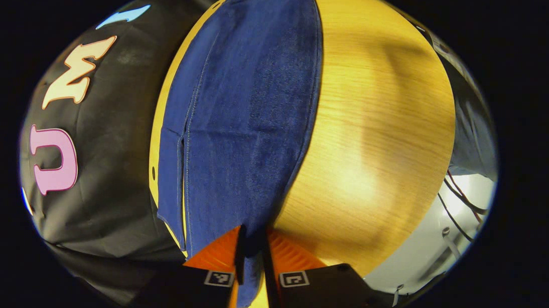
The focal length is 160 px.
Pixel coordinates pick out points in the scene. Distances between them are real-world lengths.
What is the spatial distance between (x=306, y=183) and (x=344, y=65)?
0.10 m

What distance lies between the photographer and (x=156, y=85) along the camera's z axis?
0.47 m

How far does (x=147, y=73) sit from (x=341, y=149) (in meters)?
0.72

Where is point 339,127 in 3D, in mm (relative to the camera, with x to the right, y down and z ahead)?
(41, -19, 93)

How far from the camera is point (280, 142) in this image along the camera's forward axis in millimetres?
118

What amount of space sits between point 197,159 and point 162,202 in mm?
296

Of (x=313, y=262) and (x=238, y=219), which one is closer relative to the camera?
(x=313, y=262)

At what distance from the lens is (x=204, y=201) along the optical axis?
0.609ft

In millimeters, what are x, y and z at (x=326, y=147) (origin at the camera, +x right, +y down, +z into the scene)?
(33, -5, 99)

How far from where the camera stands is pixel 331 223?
92mm

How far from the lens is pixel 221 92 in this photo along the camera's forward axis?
172 mm

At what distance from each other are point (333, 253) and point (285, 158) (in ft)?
0.29

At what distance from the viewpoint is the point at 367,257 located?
0.234 feet

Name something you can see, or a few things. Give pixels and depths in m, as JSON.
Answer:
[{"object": "jeans", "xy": [242, 131], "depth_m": 0.144}, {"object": "yellow wooden counter", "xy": [372, 131], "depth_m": 0.080}]

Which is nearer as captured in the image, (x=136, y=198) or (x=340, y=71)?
(x=340, y=71)

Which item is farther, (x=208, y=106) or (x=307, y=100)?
(x=208, y=106)

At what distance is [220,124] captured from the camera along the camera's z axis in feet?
0.56

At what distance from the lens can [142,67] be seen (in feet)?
1.21
